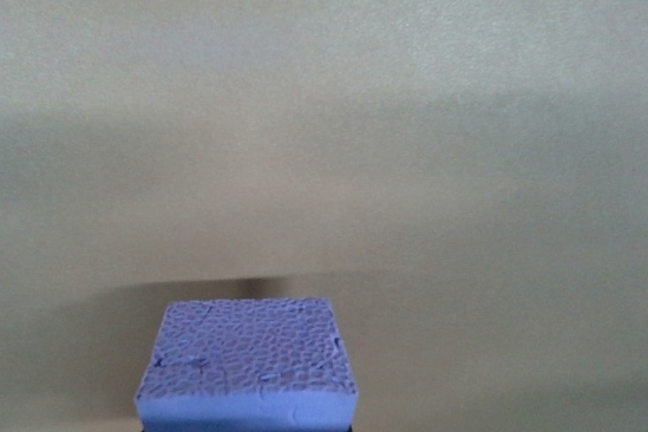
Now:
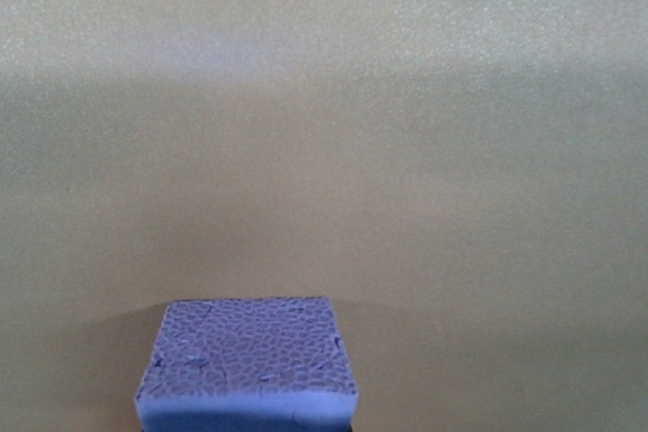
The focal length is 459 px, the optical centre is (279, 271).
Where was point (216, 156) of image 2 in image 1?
[212, 231]
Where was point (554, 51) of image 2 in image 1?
[454, 150]
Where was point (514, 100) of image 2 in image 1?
[430, 184]
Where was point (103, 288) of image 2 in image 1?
[124, 334]
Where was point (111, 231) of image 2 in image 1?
[131, 290]
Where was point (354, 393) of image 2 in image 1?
moved
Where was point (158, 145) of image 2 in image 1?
[168, 225]
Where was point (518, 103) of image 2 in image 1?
[433, 185]
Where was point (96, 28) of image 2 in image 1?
[122, 145]
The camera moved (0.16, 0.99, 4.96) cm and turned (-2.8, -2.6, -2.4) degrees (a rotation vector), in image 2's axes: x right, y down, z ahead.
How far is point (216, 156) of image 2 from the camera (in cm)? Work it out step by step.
Match in image 1: (212, 231)
Lens distortion: small
With the camera's turn undone = (212, 231) rotated by (2.8, 2.6, 2.4) degrees = (235, 206)
Disparity in y = 206 - 156 = 50 px
Pixels from centre = 206 - 271 = -65 px
Depth = (focal length × move down - pixels from centre × move ahead) / disparity = (459 × 0.99 - (-65) × 4.96) / 50 = (454.41 - (-322.4)) / 50 = 776.81 / 50 = 15.5 cm
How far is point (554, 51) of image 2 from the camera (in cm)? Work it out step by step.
Match in image 1: (454, 150)
Lens distortion: small
With the camera's turn undone = (454, 150) rotated by (2.8, 2.6, 2.4) degrees = (487, 131)
Disparity in y = 131 - 51 = 80 px
Pixels from centre = 131 - 271 = -140 px
Depth = (focal length × move down - pixels from centre × move ahead) / disparity = (459 × 0.99 - (-140) × 4.96) / 80 = (454.41 - (-694.4)) / 80 = 1148.81 / 80 = 14.4 cm
